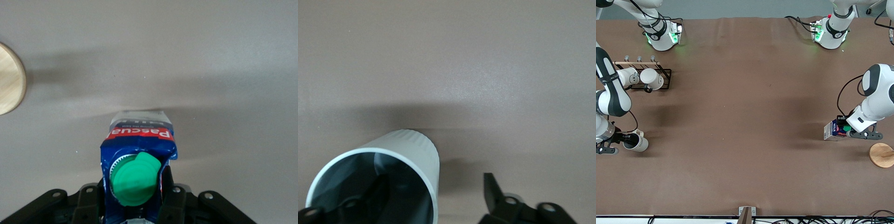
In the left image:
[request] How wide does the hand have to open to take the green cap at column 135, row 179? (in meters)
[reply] 0.030 m or so.
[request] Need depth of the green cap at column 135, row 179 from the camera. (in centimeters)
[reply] About 11.2 cm.
